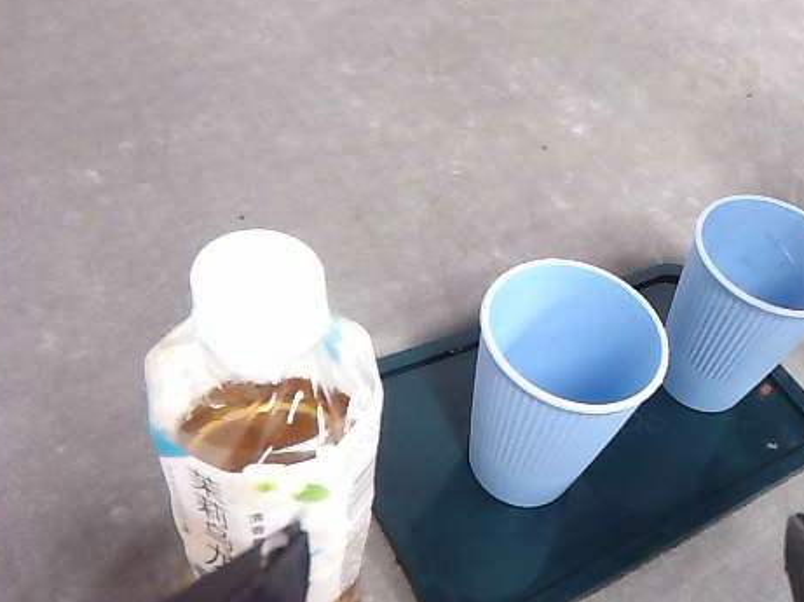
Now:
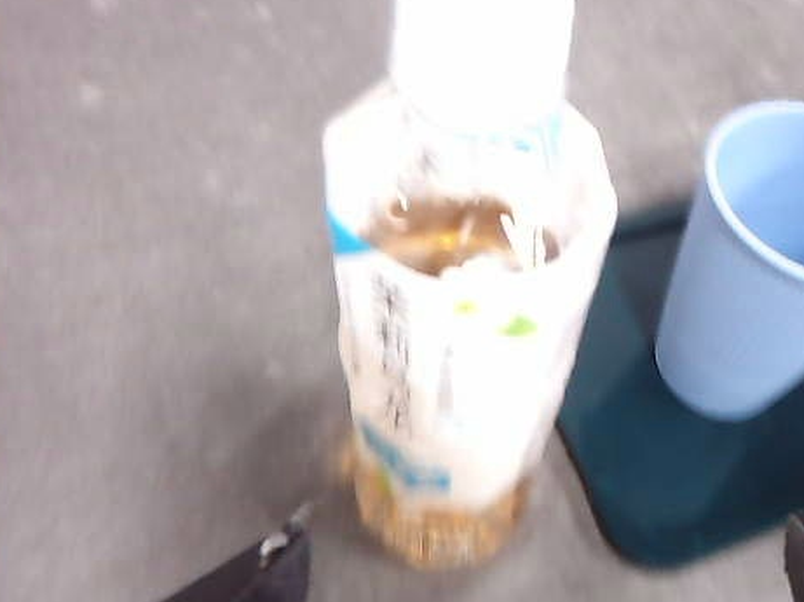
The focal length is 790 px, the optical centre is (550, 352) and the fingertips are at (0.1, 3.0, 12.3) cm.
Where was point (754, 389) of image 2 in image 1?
[548, 488]
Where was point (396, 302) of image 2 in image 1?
[211, 489]
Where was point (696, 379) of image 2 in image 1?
[501, 482]
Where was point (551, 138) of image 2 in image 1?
[328, 347]
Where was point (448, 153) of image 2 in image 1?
[242, 377]
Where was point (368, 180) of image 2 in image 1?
[181, 400]
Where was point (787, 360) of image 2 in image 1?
[570, 463]
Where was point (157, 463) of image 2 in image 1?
out of view
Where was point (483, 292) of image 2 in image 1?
[280, 475]
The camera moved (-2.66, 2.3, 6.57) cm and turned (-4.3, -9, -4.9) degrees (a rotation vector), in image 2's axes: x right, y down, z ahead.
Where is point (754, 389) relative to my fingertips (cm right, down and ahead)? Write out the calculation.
In image 1: (548, 488)
Lens distortion: small
With the camera's turn undone = (548, 488) rotated by (4.3, 9, 4.9) degrees = (663, 433)
Parallax in x = 663 − 754 = -91 px
Pixels from centre = 663 − 550 = 113 px
Depth = (focal length × move right − pixels from centre × move ahead) / parallax = (790 × (-2.66) − 113 × 6.57) / (-91) = (-2101.4 − 742.41) / (-91) = -2843.81 / (-91) = 31.3 cm
Right of the camera = (x − centre x) × depth / focal length = (754 − 550) × 31.3 / 790 = 8.1 cm
Down from the camera = (y − centre y) × depth / focal length = (389 − 352) × 31.3 / 790 = 1.5 cm
From the fingertips = (right, down, depth) − fingertips = (8.1, 1.5, 31.3) − (0.1, 3.0, 12.3) = (8.0, -1.5, 19.0) cm
Between the fingers? no
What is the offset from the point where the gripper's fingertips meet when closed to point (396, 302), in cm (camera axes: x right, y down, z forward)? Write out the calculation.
In image 1: (211, 489)
Lens distortion: small
With the camera's turn undone = (211, 489) rotated by (4.3, 9, 4.9) degrees = (345, 401)
Parallax in y = 401 − 302 = 99 px
Pixels from centre = 401 − 352 = 49 px
Depth = (focal length × move down − pixels from centre × move ahead) / parallax = (790 × 2.3 − 49 × 6.57) / 99 = (1817 − 321.93) / 99 = 1495.07 / 99 = 15.1 cm
Right of the camera = (x − centre x) × depth / focal length = (396 − 550) × 15.1 / 790 = -2.9 cm
Down from the camera = (y − centre y) × depth / focal length = (302 − 352) × 15.1 / 790 = -1.0 cm
From the fingertips = (right, down, depth) − fingertips = (-2.9, -1.0, 15.1) − (0.1, 3.0, 12.3) = (-3.0, -4.0, 2.8) cm
Between the fingers? no
